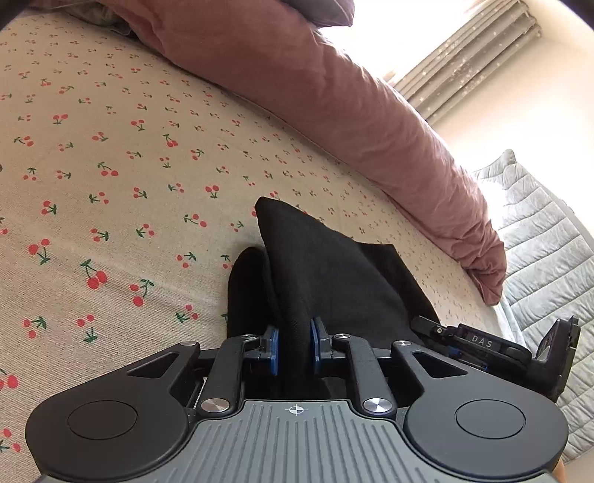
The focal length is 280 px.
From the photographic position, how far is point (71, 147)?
0.462ft

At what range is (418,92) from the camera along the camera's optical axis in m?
1.915

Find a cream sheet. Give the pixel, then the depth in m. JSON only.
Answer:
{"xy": [111, 155], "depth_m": 0.165}

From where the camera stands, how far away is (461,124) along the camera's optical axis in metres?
1.935

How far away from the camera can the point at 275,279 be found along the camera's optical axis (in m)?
0.157

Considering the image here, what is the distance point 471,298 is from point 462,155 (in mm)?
1702

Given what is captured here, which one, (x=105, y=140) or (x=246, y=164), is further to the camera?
(x=246, y=164)

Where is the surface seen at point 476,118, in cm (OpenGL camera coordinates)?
(153.8, 120.0, -181.0)

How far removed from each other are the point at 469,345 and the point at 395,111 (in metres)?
0.406

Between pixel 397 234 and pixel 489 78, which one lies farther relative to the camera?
pixel 489 78

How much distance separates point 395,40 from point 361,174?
211.1 centimetres

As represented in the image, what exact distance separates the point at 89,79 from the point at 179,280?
0.244m

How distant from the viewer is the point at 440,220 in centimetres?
64.1

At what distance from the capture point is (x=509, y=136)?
4.841 feet

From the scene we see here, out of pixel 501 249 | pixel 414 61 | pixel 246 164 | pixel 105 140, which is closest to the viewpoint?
pixel 105 140

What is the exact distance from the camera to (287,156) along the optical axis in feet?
1.183

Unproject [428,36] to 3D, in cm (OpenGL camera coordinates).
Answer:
(108.6, 184.0, -156.5)

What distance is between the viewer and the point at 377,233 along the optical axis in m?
0.415
